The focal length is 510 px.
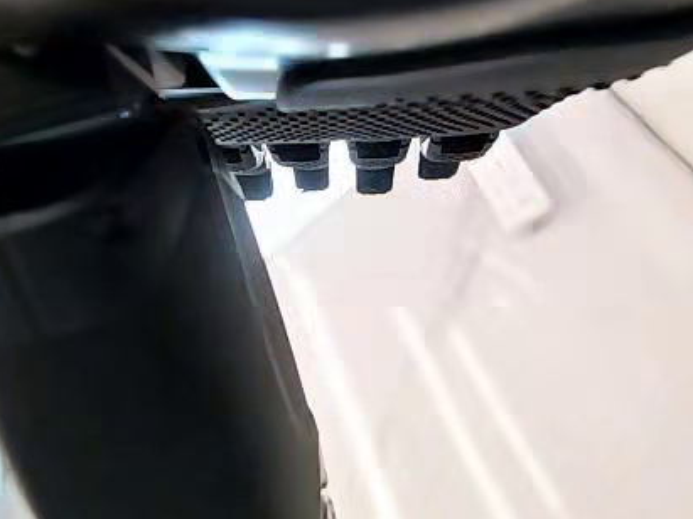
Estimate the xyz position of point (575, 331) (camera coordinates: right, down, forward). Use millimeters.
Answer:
(306, 97, 681)

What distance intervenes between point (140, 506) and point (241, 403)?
0.052ft

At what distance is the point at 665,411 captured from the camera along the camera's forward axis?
1.960 feet

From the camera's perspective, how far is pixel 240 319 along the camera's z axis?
60mm

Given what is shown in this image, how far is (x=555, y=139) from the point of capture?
31.03 inches

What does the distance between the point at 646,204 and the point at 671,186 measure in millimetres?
35

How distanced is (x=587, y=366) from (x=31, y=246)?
71.6 centimetres

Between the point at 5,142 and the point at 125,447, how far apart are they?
0.03 metres

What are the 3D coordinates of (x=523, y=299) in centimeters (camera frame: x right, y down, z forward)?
(25.6, 5.8, 73.5)

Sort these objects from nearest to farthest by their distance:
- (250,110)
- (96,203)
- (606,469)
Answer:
1. (96,203)
2. (250,110)
3. (606,469)

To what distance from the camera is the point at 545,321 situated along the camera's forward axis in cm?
70.7

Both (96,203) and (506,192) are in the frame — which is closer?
(96,203)

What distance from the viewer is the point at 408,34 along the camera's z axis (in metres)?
0.05

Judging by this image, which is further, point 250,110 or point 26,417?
point 250,110

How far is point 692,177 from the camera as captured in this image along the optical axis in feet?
2.16

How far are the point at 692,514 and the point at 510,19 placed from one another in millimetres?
690

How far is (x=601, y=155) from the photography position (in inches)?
29.05

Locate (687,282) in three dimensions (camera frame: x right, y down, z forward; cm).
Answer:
(41.2, 2.9, 62.4)

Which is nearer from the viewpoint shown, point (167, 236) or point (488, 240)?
point (167, 236)

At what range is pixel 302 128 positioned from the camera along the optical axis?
0.08 m

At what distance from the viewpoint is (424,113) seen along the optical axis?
75 mm

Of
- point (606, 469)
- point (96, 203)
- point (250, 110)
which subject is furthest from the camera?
point (606, 469)

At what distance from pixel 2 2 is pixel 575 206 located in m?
0.78
